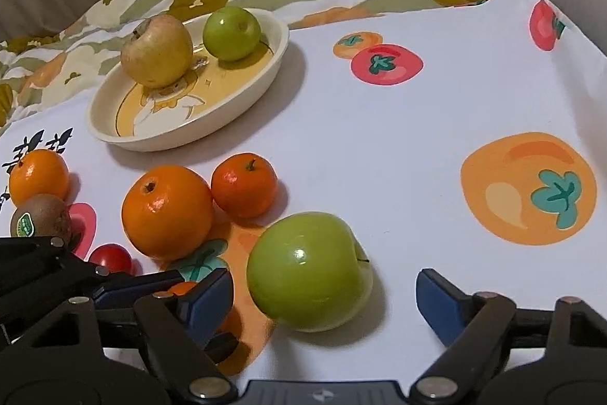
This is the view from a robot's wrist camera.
The picture puts the large apple at (156, 57) at a depth of 0.312 m.
The camera is separated from the green apple at (308, 268) by 0.148 m.
The breadth of the green apple at (308, 268) is about 0.049 m.
Measured point to point, the kiwi at (44, 214) and the plate at (130, 116) are 0.138 m apart.
